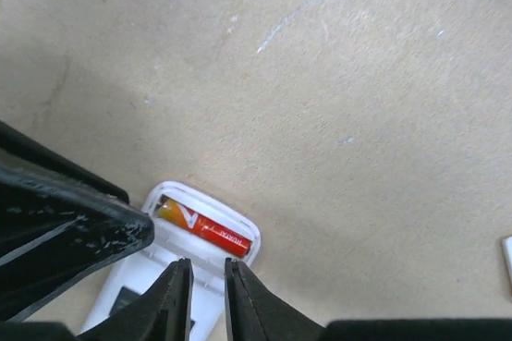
**Question:** How far does the camera sit from the battery? A rough figure will do. Reply in plain English.
**Answer:** As far as I can tell, the battery is 177 millimetres from the camera.

**Question:** Which direction and how far sideways to align the fingertips with the battery? A rough figure will do. Reply in plain English.
**Answer:** In the left-right direction, the battery is displaced from the claw by 8 millimetres to the left.

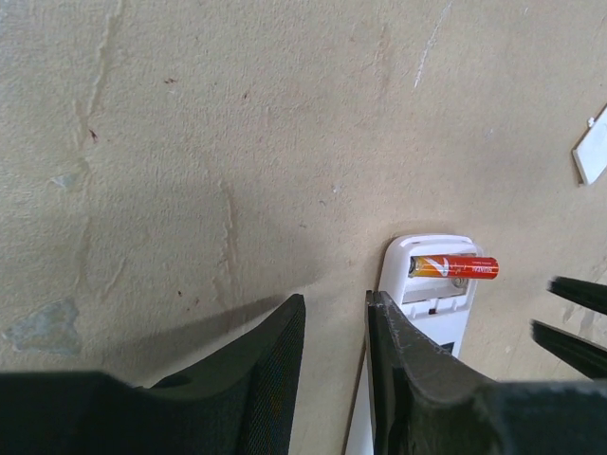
**Question:** How far does the camera sit from the battery? A rough figure will do. Reply in plain English.
**Answer:** As far as I can tell, the battery is 177 millimetres from the camera.

**Question:** Which direction and how far sideways to align the fingertips with the battery? A rough figure will do. Reply in plain English.
**Answer:** In the left-right direction, the battery is displaced from the claw by 42 millimetres to the right.

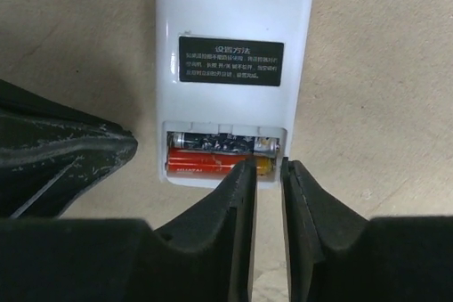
**Question:** How far does the camera sit from the black label? A rough figure will do. Reply in plain English.
**Answer:** As far as I can tell, the black label is 139 millimetres from the camera.

**Question:** Which direction and how far sideways to align the fingertips with the black label? A rough figure will do. Reply in plain English.
**Answer:** In the left-right direction, the black label is displaced from the claw by 19 millimetres to the left.

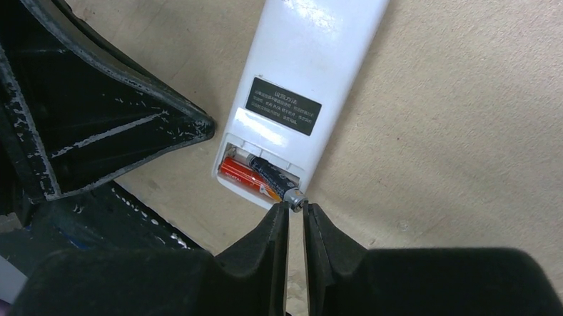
**Question:** How far does the camera sit from the black label? A rough figure will do. Reply in plain English.
**Answer:** As far as I can tell, the black label is 155 millimetres from the camera.

**Question:** Which direction and how far sideways to align the fingertips with the red battery? A rough figure will do. Reply in plain English.
**Answer:** In the left-right direction, the red battery is displaced from the claw by 36 millimetres to the left.

